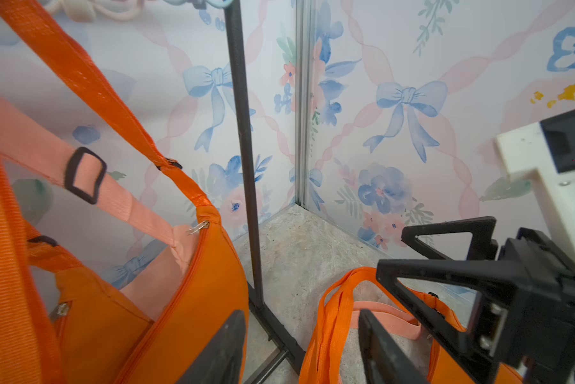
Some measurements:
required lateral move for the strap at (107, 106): left
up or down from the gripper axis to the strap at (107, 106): up
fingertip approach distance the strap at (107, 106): 12.7 centimetres
